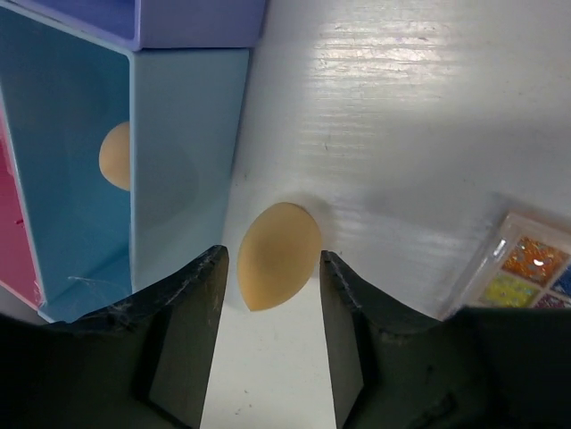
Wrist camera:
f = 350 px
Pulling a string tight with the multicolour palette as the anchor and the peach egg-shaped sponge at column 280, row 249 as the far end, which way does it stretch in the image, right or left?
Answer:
left
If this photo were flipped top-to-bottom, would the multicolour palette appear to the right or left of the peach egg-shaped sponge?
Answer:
right
